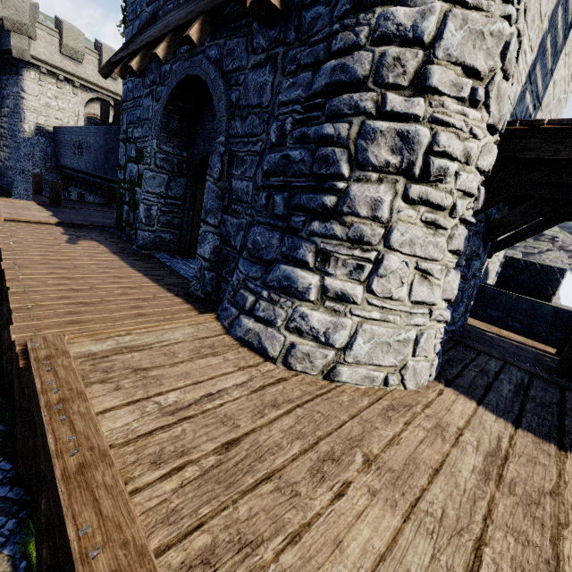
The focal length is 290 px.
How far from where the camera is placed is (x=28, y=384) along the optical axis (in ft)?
9.96

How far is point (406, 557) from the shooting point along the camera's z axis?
1.80 m

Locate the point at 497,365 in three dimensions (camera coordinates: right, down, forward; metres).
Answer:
(3.85, 1.44, 5.21)

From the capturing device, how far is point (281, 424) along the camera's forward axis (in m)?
2.66

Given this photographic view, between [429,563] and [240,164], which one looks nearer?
[429,563]

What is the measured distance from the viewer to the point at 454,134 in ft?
9.90

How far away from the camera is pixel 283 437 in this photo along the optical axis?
2.52 meters

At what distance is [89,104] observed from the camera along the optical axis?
22938 mm

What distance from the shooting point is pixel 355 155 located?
325 cm

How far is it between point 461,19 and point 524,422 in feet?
15.0

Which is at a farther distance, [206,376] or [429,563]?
[206,376]

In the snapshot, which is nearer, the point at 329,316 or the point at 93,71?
the point at 329,316

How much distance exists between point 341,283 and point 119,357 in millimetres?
2617

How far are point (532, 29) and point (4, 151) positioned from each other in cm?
3174

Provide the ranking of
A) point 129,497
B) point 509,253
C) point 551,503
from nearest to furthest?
point 129,497 < point 551,503 < point 509,253

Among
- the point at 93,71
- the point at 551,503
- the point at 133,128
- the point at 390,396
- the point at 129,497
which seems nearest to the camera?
the point at 129,497

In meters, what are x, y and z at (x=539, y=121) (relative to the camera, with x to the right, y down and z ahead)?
(2.90, -1.89, 3.27)

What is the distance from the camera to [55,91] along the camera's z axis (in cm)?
2067

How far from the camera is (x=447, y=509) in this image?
218cm

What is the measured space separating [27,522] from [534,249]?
95241mm

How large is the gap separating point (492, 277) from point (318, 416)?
1025cm

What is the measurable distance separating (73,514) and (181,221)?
7541 mm

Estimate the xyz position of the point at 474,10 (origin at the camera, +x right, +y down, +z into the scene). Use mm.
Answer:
(1876, -2749, 2852)
